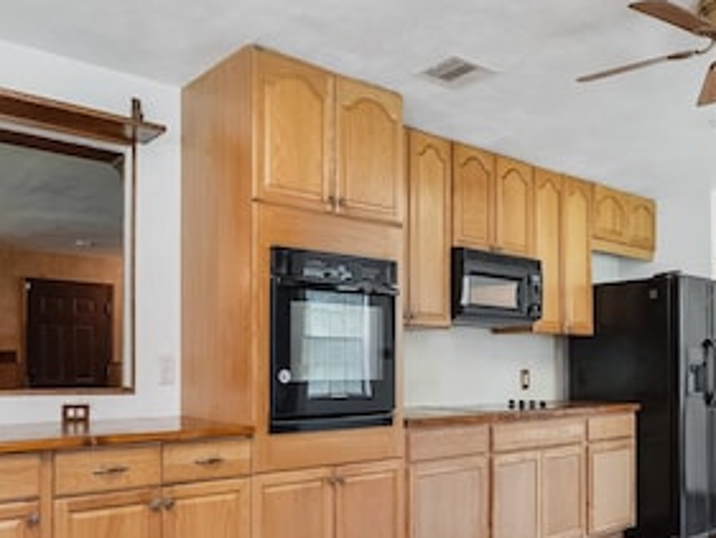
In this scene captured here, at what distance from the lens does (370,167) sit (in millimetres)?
3374

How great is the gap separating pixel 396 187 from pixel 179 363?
1.33 metres

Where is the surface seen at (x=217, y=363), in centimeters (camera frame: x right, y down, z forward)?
(-62, 43, 301)

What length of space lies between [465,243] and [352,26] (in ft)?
5.31

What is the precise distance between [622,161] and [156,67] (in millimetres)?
3025

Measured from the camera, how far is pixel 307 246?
3.08 meters

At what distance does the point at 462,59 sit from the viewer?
3.22 m

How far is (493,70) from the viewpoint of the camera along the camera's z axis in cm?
333

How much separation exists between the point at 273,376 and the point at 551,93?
76.4 inches

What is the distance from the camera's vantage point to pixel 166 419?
3.04 metres

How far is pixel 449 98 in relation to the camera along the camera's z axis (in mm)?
3635

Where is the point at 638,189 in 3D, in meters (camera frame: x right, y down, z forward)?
(2.08, -0.54, 5.51)

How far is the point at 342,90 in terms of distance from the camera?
3315mm

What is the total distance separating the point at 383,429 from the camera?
326 centimetres

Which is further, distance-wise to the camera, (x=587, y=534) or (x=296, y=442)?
(x=587, y=534)

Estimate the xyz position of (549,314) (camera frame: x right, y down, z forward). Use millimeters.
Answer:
(1255, 334, 4721)

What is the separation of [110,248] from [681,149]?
11.2ft

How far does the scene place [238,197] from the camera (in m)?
3.00

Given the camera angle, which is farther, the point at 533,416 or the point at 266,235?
the point at 533,416

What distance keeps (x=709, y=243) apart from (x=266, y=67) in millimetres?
3896

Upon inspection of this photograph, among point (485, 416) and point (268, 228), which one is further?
point (485, 416)
